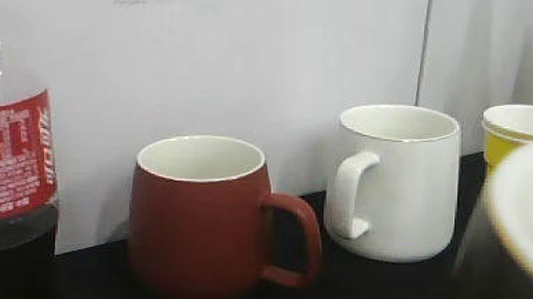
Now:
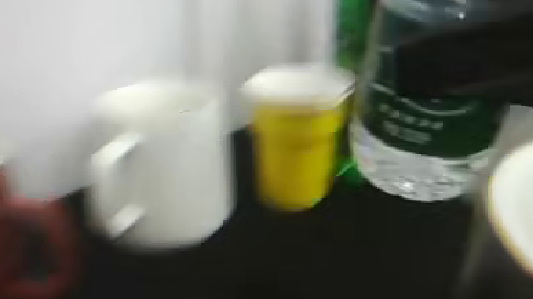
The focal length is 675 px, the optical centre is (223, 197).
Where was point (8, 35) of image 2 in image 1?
[270, 51]
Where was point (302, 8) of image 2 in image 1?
out of view
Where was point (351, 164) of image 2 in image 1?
out of view
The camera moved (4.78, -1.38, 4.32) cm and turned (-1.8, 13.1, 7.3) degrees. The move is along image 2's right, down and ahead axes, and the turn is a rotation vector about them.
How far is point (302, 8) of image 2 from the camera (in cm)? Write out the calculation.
Match in image 1: out of view, so can't triangulate
Depth ≈ 68.1 cm
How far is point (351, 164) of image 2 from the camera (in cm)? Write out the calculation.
Match in image 1: out of view, so can't triangulate
Depth ≈ 53.9 cm
